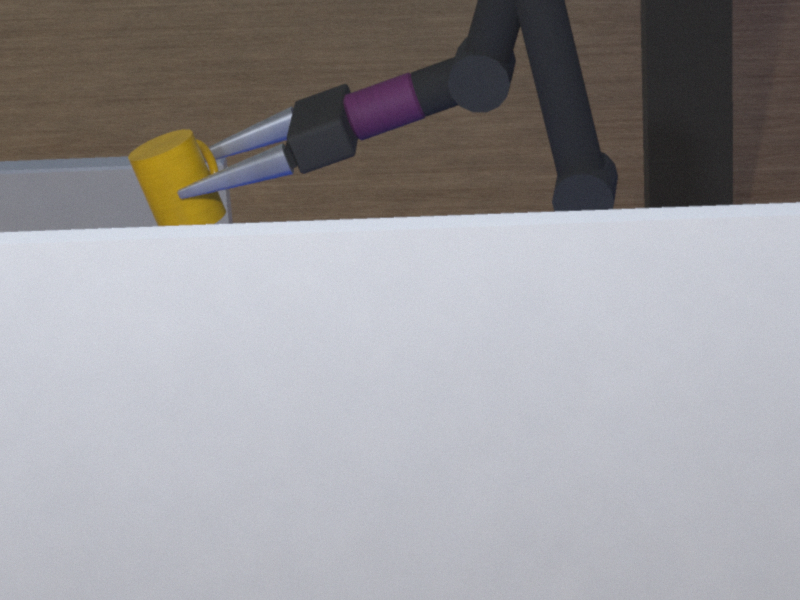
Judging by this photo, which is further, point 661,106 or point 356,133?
point 661,106

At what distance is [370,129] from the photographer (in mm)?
2744

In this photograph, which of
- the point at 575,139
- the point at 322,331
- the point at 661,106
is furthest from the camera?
the point at 661,106

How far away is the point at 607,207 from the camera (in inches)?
106.63

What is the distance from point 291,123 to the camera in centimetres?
274.7

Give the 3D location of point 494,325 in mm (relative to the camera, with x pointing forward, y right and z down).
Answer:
(1810, 65, 17)

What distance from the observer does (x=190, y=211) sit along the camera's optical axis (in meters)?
2.755

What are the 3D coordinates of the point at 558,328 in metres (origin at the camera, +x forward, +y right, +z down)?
(1.809, 0.108, 0.019)

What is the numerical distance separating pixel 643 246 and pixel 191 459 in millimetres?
354

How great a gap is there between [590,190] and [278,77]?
315.3cm

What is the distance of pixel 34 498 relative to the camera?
1884 millimetres

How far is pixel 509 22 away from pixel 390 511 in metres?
0.912

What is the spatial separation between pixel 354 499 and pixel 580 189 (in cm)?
89.4

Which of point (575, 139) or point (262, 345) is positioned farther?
point (575, 139)

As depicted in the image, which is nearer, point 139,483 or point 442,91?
point 139,483

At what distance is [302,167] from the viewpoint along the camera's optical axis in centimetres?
271.8

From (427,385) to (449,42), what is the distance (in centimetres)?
415.5

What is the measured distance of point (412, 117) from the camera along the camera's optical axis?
107.89 inches

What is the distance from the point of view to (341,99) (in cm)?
275.9

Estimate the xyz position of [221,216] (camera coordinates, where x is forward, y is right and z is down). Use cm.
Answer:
(277.8, -18.7, -8.8)

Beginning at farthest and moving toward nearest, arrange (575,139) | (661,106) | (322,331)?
(661,106) > (575,139) > (322,331)

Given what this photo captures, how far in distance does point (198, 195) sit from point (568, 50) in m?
0.411

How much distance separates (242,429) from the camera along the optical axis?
185.3 cm
